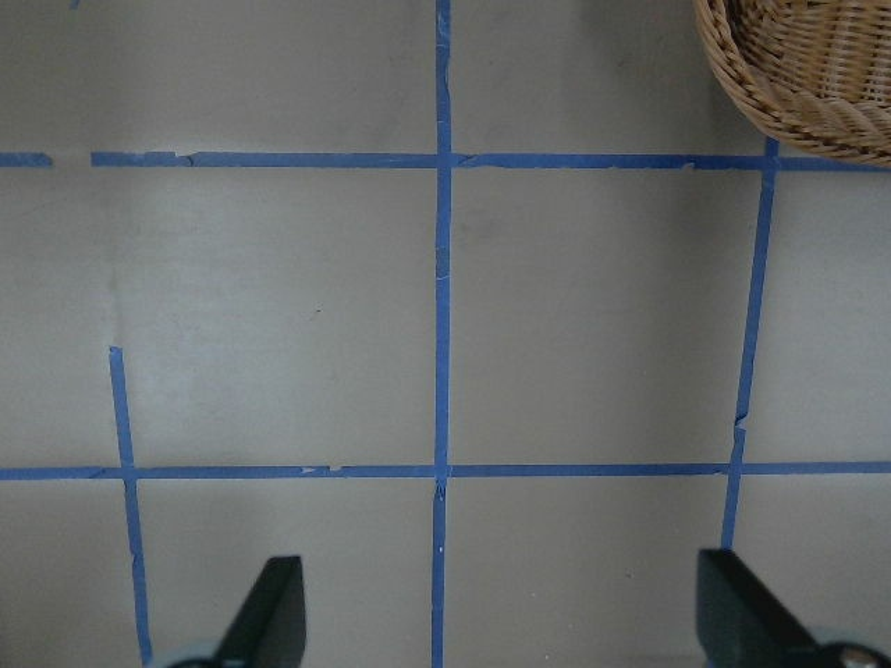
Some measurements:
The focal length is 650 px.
(1) Robot, is the basket @ x=802, y=66 under 1000 mm from your finger tips?
Solution: yes
